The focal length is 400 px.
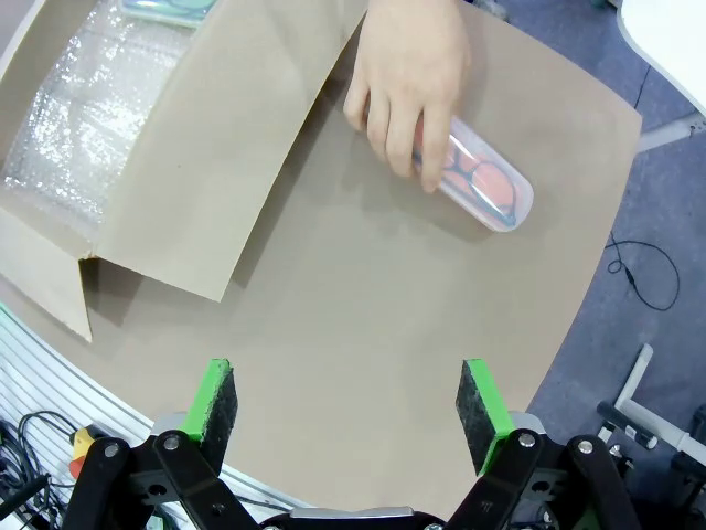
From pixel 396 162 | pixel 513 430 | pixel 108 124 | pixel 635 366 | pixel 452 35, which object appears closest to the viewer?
pixel 513 430

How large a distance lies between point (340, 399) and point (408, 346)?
90 mm

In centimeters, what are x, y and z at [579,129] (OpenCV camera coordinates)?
(25.6, -16.1, 38.1)

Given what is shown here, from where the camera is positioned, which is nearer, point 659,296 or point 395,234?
point 395,234

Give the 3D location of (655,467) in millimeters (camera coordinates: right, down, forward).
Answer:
(1371, 885, 1271)

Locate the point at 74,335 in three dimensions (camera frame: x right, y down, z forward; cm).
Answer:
(-34.5, 7.7, 40.3)

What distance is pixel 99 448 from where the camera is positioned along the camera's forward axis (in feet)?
0.268

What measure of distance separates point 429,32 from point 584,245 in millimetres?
280

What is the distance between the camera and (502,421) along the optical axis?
0.332ft

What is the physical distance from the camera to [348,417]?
1.319 feet

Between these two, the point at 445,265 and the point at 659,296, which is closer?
the point at 445,265

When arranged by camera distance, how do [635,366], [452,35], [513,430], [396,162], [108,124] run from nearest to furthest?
1. [513,430]
2. [452,35]
3. [396,162]
4. [108,124]
5. [635,366]

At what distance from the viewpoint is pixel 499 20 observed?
1.227ft

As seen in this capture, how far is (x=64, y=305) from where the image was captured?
1.111 feet

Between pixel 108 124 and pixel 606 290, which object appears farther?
pixel 606 290

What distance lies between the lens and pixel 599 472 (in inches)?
3.02

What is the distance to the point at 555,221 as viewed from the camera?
1.271 ft

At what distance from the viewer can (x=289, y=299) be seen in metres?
0.395

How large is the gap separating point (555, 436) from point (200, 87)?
5.051 ft

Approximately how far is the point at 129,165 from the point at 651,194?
1.659 meters

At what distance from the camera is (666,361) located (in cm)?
125.8

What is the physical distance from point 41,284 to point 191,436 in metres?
0.379

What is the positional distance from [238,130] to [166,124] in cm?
6.5
